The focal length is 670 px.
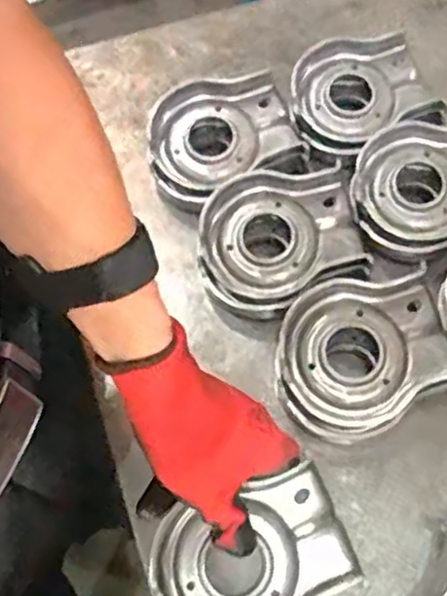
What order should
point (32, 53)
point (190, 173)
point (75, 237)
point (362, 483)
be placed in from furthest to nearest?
point (190, 173) > point (362, 483) > point (75, 237) > point (32, 53)

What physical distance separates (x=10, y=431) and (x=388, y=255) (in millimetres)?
318

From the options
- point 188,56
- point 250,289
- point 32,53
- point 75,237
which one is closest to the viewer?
point 32,53

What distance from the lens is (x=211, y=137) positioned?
605 millimetres

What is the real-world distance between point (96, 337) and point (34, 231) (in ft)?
0.22

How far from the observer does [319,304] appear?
49.0cm

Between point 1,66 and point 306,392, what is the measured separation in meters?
0.30

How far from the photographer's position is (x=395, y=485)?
46.1 centimetres

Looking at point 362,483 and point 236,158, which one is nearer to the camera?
point 362,483

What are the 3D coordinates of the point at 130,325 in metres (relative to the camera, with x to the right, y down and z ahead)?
(-0.046, 0.013, 0.340)

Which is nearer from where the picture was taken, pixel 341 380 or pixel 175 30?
pixel 341 380

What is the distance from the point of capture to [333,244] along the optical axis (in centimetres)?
53.3

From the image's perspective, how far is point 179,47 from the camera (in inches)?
26.06

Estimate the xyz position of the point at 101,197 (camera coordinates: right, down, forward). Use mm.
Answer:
(-57, -47, 317)

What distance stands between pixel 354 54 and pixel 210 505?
1.407 feet

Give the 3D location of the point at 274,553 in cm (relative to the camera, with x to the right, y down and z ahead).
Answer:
(3.3, 16.4, 43.5)

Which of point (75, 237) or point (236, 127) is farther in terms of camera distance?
point (236, 127)

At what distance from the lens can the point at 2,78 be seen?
0.896ft

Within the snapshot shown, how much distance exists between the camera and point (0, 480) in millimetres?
357

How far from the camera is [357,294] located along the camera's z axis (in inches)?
19.17

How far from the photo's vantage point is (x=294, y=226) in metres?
0.52

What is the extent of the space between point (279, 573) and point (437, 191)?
321 mm

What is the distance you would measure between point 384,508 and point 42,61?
35.2 cm
